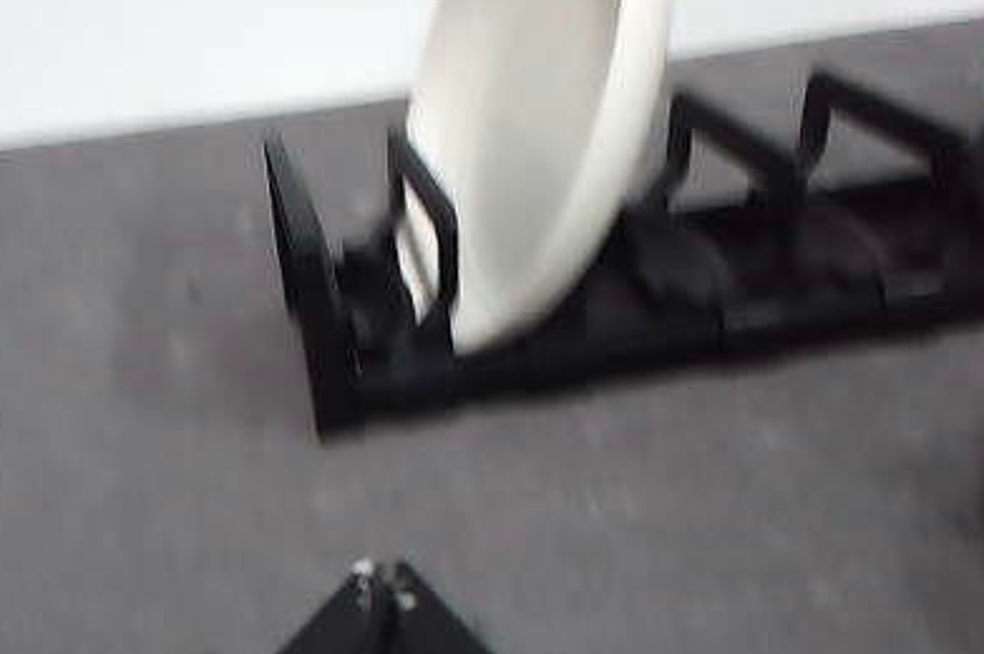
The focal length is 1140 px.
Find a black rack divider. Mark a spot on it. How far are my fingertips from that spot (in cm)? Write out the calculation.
Where the fingertips would meet: at (382, 602), depth ≈ 13.3 cm
Black rack divider: at (836, 270), depth ≈ 44.8 cm
Ahead = object depth - fingertip depth = 44.8 - 13.3 = 31.5 cm
Right of the fingertips ≈ 17.7 cm
Down from the fingertips ≈ -6.6 cm
Distance = √(ahead² + right² + down²) = √(31.5² + 17.7² + (-6.6)²) = 36.7 cm
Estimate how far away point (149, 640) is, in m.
0.32
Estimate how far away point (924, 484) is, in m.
0.35
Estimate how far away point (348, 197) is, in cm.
61.2
